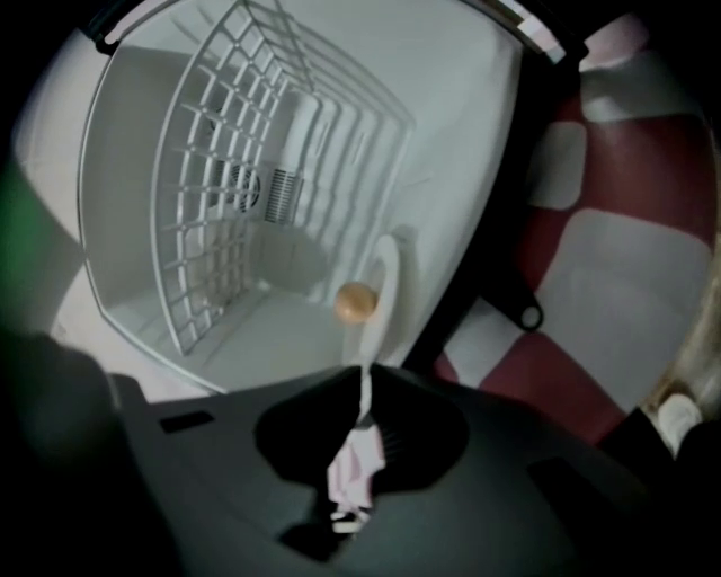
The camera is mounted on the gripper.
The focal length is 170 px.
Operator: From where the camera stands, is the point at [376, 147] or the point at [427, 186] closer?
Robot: the point at [427, 186]
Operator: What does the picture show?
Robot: A wrist or gripper camera looks into a white, box-like container with a white wire rack and a small, orange-brown, egg-like object, beside a red and pale patterned surface.
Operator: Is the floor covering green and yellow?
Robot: No, the patterned surface on the right is red and white or pale grey.
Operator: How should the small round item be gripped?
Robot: It looks like an egg, so close on it gently and evenly to avoid cracking it.
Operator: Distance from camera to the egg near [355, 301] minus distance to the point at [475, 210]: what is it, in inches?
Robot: ~2.8 in
